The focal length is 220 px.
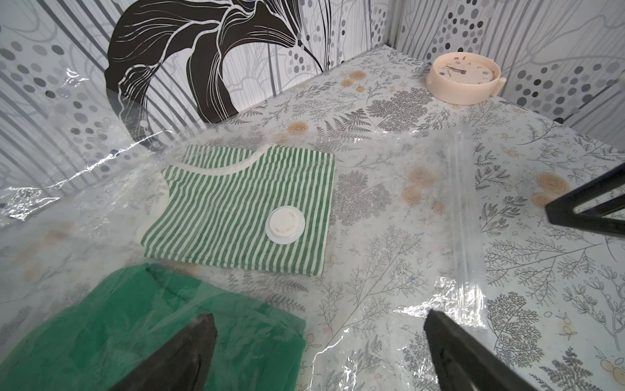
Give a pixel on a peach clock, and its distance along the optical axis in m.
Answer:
[463,76], 0.429 m

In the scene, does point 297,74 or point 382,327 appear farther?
point 297,74

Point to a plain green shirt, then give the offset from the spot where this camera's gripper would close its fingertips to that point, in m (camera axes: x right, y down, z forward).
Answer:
[135,321], offset (-0.200, 0.082, 0.149)

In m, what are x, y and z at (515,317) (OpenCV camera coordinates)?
(0.211, 0.121, 0.230)

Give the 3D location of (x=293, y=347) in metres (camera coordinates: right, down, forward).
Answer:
(-0.021, 0.143, 0.220)

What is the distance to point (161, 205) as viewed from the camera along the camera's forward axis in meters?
0.339

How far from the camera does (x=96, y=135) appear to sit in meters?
0.381

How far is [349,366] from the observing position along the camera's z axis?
21.8 centimetres

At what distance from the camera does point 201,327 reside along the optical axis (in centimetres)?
8.7

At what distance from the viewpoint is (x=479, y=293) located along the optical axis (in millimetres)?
244

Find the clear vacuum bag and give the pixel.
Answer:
(389,297)

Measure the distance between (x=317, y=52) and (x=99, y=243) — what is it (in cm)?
53.2

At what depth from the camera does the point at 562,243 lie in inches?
10.47

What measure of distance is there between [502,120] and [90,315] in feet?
2.131

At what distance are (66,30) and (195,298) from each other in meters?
0.385

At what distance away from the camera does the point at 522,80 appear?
459 mm

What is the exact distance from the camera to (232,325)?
24.2 cm

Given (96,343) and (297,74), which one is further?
(297,74)

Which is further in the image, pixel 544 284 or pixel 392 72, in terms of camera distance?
pixel 392 72

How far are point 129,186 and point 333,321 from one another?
1.249 feet
